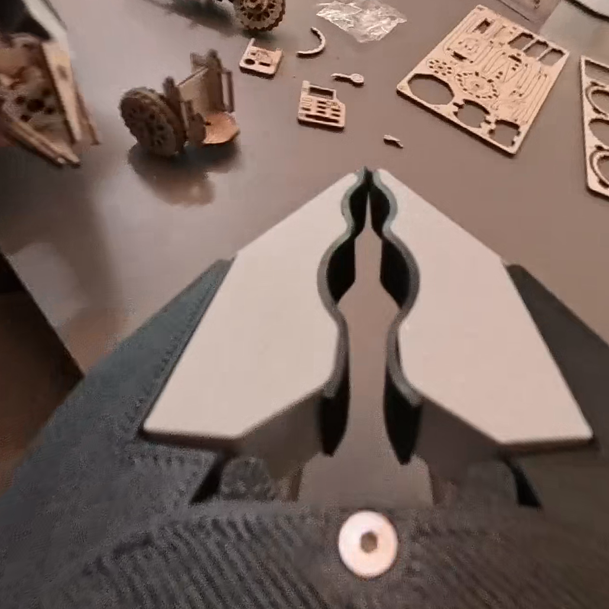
Work out how much farther pixel 419,0 lies from the camera than pixel 256,97 does. Answer in inches. Around 3.1 in.
Please verify whether the lens is less than 1 in from pixel 209,543. Yes or no? No.
From the viewpoint of this shot, is pixel 14,603 under 1 in away? Yes or no? No.
Does pixel 191,103 appear deeper in the image than pixel 569,206? Yes or no? No.
Can you tell how far pixel 578,363 is from the camera, in inches? Around 2.8 in.
